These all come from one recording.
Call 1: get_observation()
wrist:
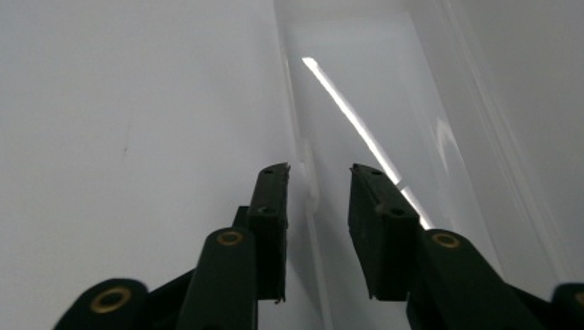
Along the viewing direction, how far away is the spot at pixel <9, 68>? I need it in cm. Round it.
15

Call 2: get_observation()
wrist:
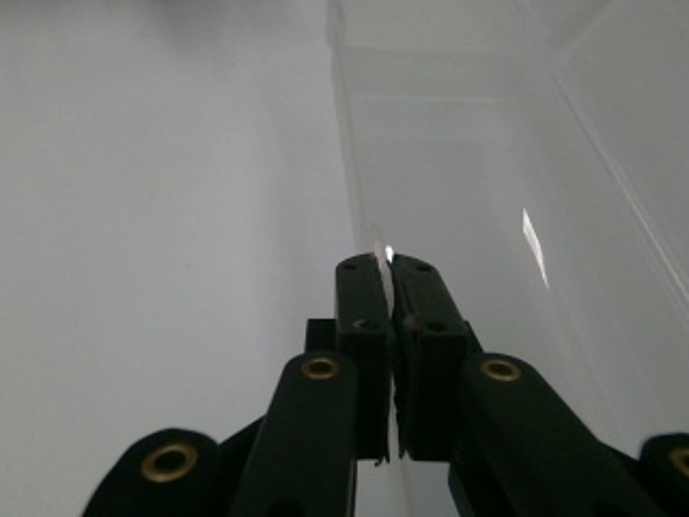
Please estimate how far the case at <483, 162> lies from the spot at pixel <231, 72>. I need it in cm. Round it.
13

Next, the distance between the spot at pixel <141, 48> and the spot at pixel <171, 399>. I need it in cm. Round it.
18

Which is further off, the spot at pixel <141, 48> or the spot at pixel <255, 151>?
spot at pixel <141, 48>

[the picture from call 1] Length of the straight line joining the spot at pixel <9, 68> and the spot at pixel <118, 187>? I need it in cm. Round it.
9

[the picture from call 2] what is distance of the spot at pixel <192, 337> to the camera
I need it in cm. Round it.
16

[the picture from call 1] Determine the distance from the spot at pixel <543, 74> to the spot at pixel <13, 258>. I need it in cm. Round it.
24

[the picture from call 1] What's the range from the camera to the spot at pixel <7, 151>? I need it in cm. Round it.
13

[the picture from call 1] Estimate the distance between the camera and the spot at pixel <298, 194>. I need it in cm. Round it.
13

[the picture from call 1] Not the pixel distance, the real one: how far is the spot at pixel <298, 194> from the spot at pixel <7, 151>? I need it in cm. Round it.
13

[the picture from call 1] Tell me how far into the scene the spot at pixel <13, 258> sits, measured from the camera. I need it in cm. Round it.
12

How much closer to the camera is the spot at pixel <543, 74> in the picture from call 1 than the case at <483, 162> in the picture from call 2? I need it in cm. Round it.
6

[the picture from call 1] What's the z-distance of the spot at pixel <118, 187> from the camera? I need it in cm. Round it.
13

